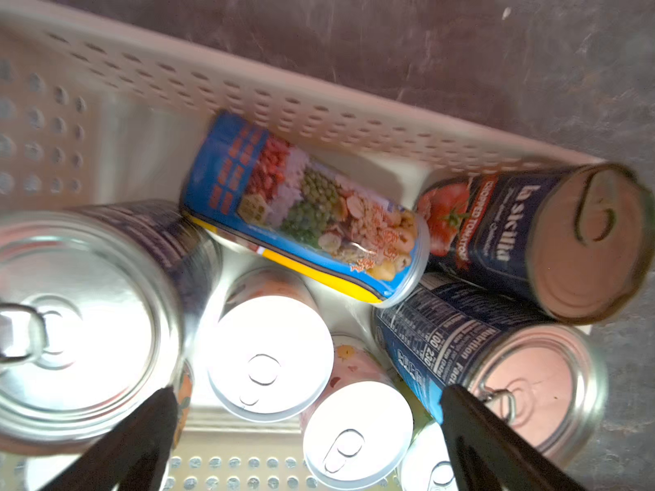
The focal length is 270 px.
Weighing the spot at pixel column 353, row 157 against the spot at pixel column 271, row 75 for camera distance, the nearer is the spot at pixel column 271, row 75.
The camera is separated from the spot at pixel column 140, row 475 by 7.6 centimeters.
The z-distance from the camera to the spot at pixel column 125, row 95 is 16.6 centimeters.
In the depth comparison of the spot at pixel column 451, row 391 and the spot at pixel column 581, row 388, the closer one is the spot at pixel column 451, row 391.
